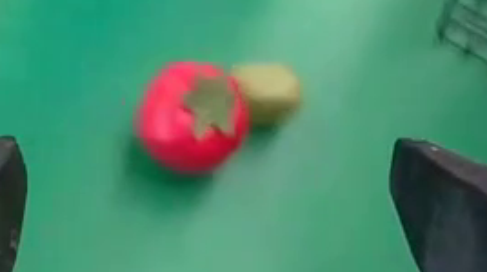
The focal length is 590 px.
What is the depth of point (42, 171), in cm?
36.6
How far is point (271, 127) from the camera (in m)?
0.421
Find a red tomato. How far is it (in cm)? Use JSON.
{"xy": [193, 120], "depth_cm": 33.8}
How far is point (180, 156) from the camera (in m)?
0.345
